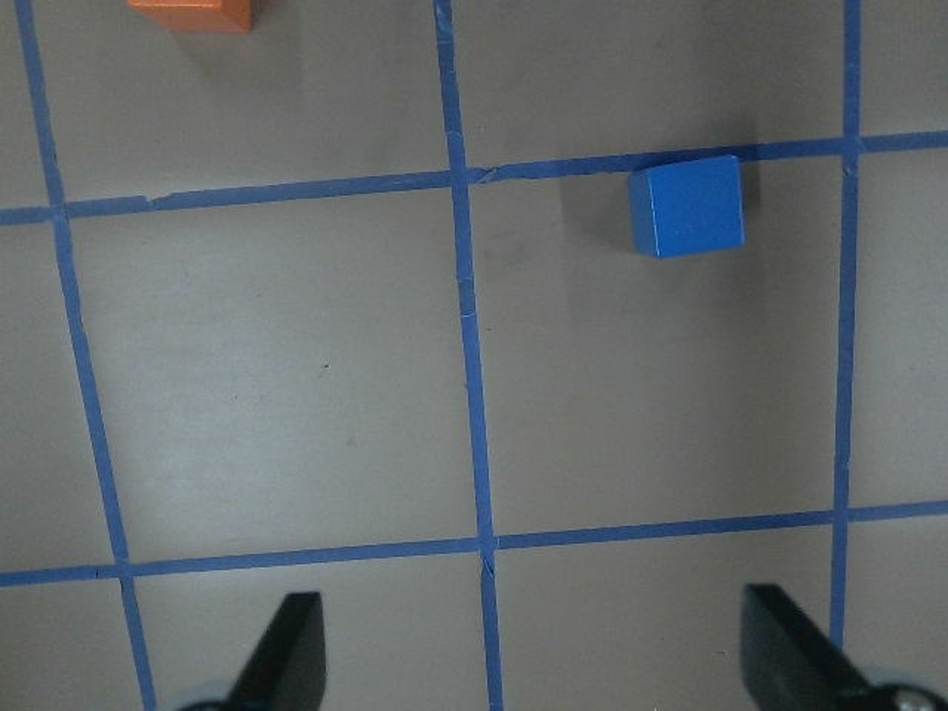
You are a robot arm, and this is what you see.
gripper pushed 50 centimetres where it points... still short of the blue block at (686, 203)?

no

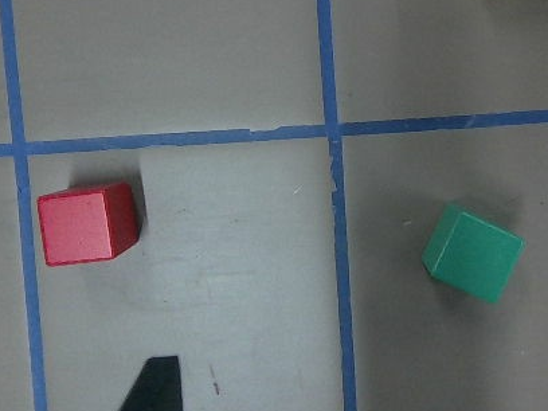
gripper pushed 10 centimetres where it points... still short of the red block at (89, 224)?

yes

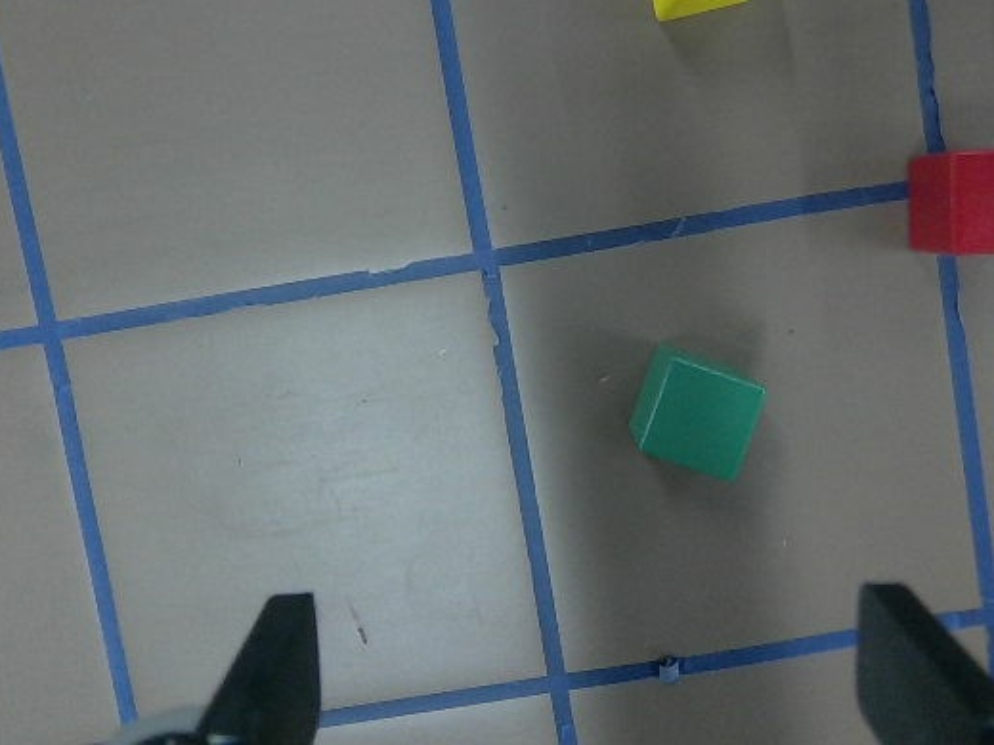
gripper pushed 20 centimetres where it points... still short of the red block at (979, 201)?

yes

